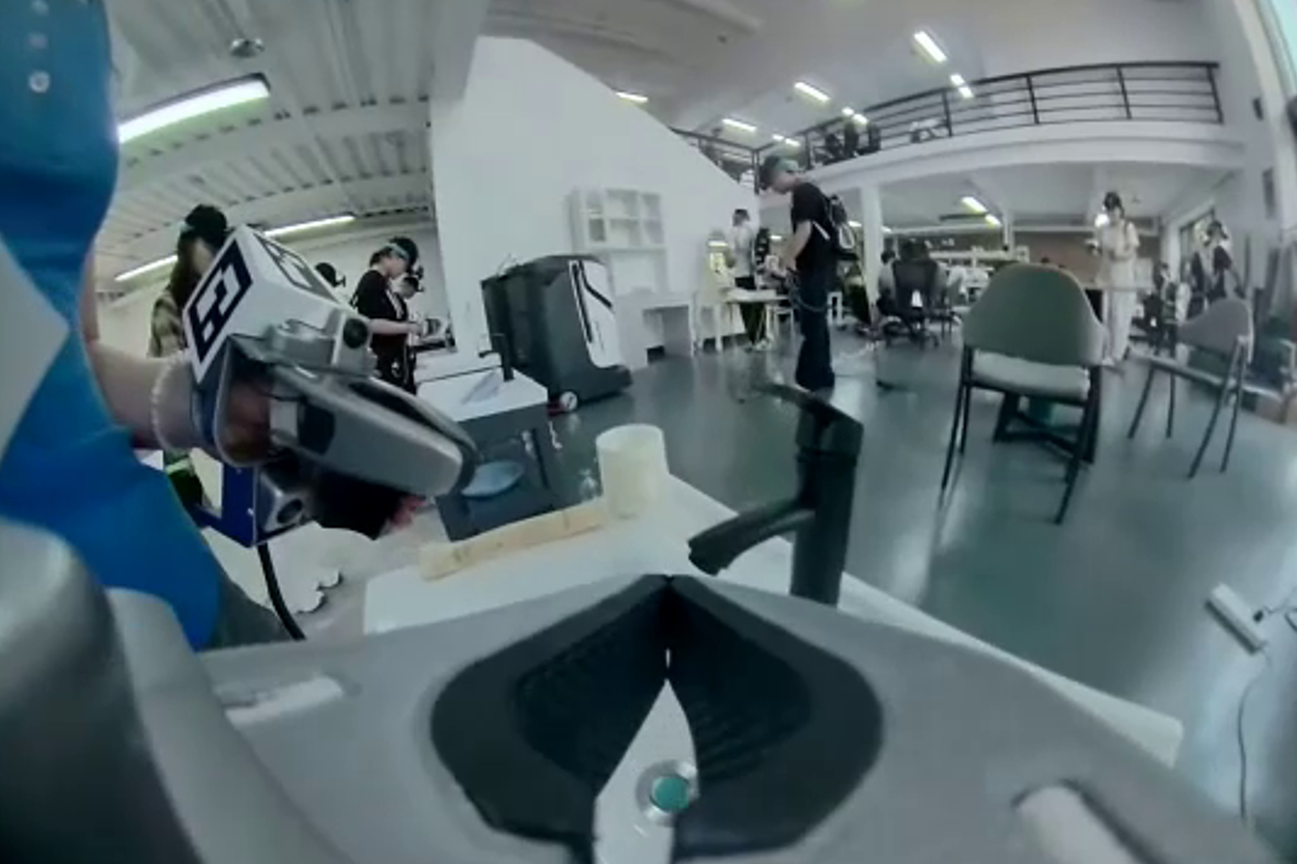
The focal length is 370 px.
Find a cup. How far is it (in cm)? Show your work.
Location: (633, 466)
Edges: (602, 474), (664, 466)
Apparent span = √((664 - 602)² + (474 - 466)²) = 63 px
Real span ≈ 7.6 cm
Distance from the camera = focal length · real span / apparent span = 370 · 7.6 / 63 = 44.6 cm
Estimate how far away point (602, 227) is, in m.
3.54
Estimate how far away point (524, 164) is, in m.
3.02
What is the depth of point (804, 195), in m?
2.04
